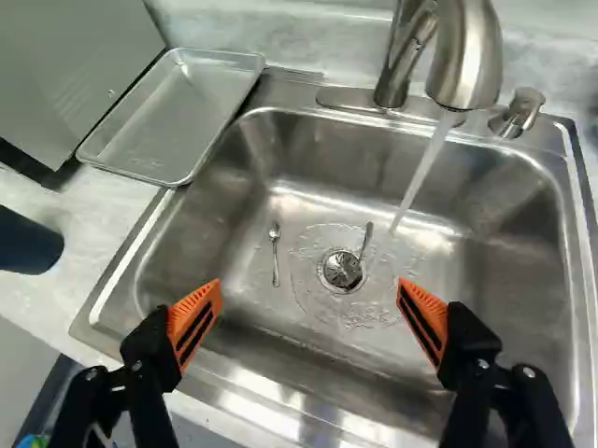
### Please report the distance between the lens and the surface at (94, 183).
Approx. 37.8 centimetres

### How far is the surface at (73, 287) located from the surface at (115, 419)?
Approx. 32.2 centimetres

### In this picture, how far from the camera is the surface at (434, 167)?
Approx. 40.6 centimetres

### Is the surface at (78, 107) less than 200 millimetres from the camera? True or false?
False

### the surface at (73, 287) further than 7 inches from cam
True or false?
True

